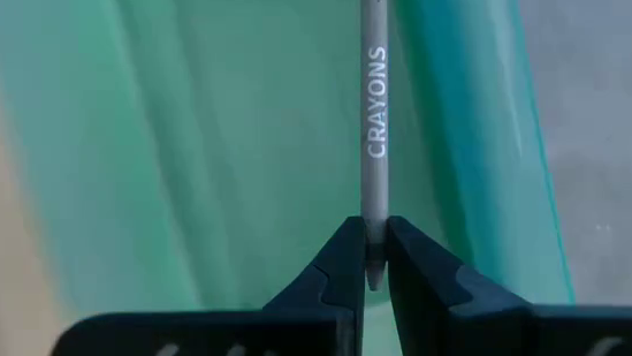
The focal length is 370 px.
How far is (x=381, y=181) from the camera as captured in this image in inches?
4.02

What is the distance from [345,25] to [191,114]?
7.4 cm

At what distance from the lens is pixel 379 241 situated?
101 millimetres

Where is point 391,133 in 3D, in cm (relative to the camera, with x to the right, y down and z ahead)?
(3.3, -1.9, 15.8)

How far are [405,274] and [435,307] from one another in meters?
0.017

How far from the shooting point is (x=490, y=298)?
0.060 metres

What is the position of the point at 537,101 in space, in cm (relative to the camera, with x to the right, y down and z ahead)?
(10.5, -3.6, 16.8)

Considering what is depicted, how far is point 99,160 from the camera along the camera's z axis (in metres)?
0.150

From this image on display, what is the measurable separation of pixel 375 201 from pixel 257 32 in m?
0.094

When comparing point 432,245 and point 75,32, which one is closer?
point 432,245

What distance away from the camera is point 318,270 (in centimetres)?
7.3

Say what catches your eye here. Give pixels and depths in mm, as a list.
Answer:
- grey crayon [373,111]: 102 mm

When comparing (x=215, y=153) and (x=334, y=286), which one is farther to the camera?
(x=215, y=153)

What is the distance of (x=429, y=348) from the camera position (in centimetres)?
6.5

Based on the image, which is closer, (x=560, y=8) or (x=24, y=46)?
(x=24, y=46)

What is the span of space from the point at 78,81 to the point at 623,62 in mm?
246

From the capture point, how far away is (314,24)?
156 millimetres

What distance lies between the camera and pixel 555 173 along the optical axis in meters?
0.172
